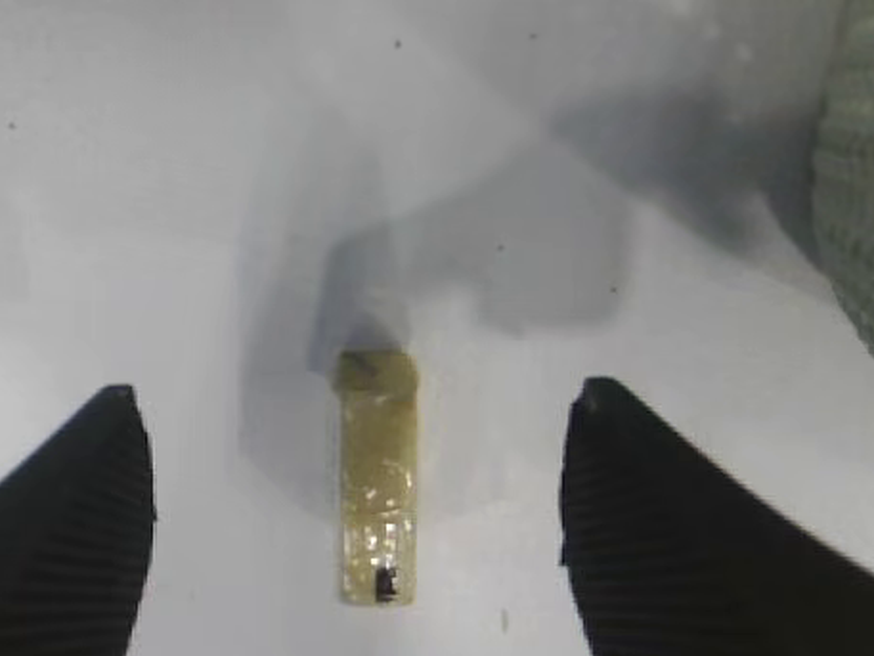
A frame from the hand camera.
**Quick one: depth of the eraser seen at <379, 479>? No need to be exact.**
Approximately 5 inches.

